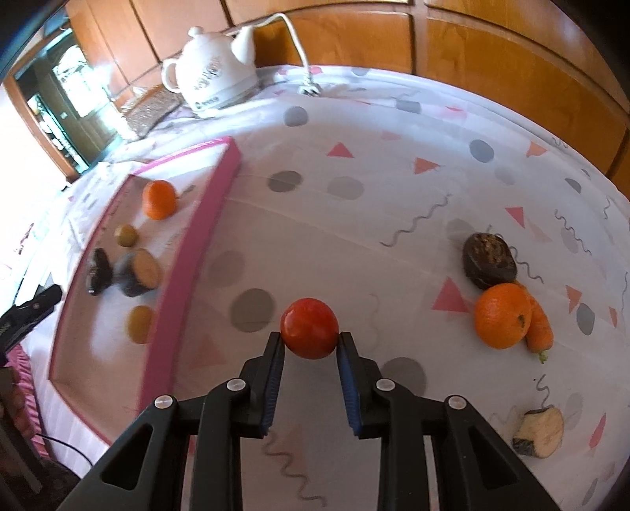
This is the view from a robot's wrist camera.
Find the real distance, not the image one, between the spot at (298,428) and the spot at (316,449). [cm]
1.7 centimetres
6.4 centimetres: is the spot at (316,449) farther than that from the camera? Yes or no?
yes
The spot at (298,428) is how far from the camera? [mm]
115 millimetres
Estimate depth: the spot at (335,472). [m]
0.099 metres
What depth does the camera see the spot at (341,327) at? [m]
0.141 metres
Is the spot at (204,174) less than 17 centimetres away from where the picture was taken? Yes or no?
no
